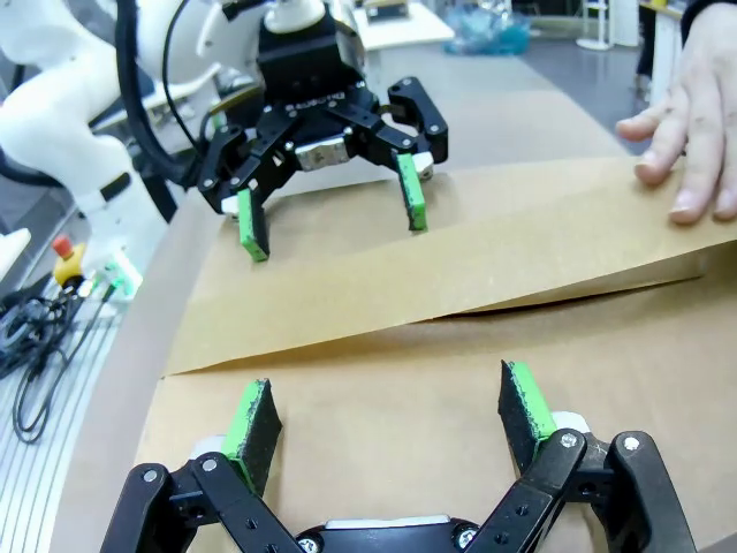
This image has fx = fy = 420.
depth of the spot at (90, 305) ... 57.6 cm
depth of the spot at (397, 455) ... 13.9 cm
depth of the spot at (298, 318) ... 19.0 cm
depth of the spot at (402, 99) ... 24.6 cm
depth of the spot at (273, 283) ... 20.8 cm
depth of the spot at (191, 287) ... 39.8 cm
